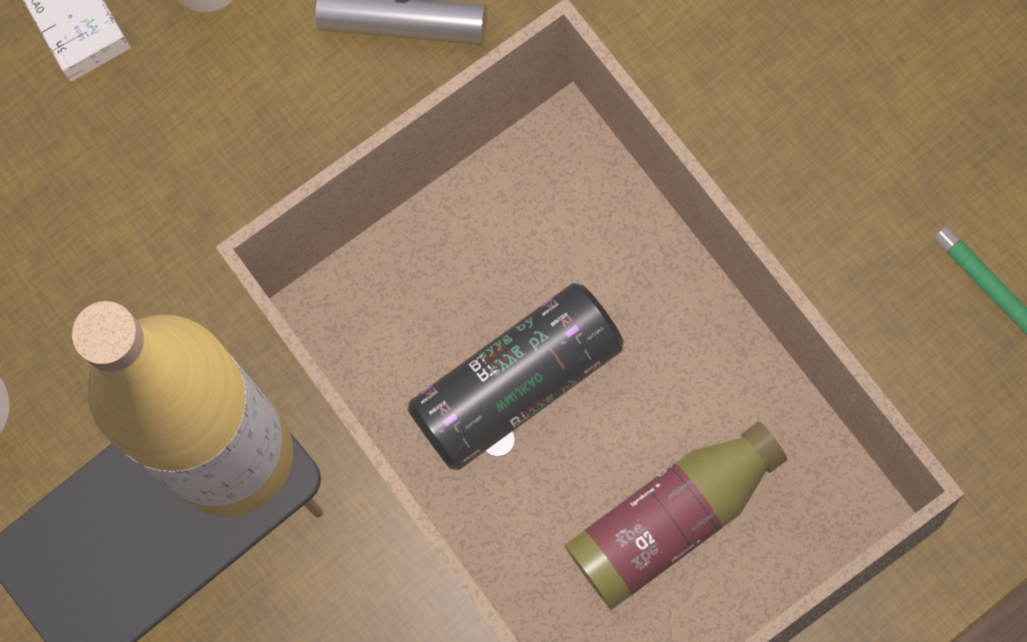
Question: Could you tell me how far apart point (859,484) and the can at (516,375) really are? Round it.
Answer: roughly 0.2 metres

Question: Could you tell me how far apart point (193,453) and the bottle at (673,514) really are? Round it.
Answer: roughly 0.3 metres

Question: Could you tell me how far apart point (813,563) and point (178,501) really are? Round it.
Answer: roughly 0.4 metres

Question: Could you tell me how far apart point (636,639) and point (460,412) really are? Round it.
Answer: roughly 0.2 metres

